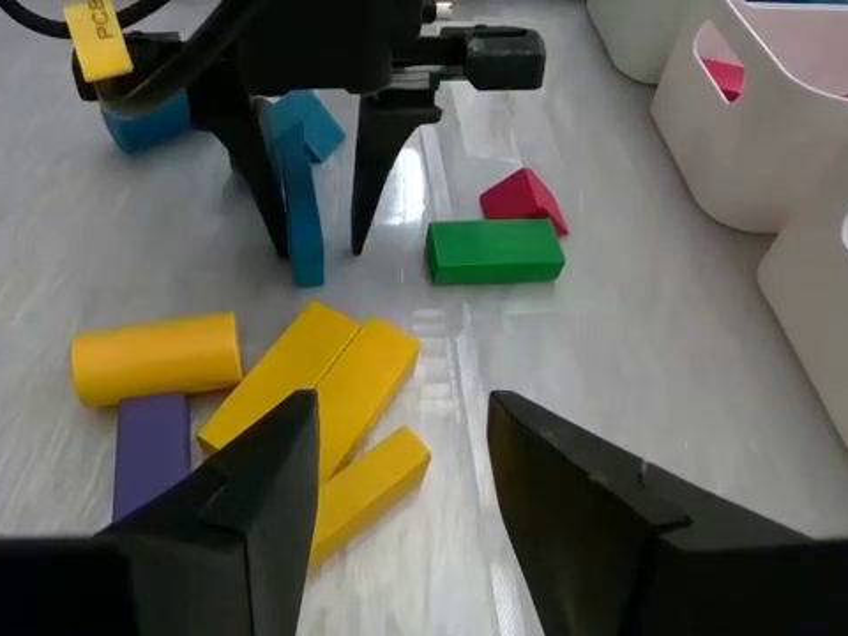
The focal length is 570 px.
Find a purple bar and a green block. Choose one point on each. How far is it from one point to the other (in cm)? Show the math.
Purple bar: at (151, 444), depth ≈ 20.7 cm
Green block: at (493, 249), depth ≈ 26.8 cm
Gap across the image ≈ 16.0 cm
Depth gap = 26.8 − 20.7 = 6.1 cm
Total distance = √(gap across the image² + depth gap²) = √(16.0² + 6.1²) = 17.1 cm
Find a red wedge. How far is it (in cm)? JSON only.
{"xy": [523, 191], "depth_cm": 28.8}
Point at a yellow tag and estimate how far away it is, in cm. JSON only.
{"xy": [96, 37], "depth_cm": 17.6}
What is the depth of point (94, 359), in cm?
21.2
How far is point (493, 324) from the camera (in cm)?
26.0
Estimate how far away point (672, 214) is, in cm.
30.7
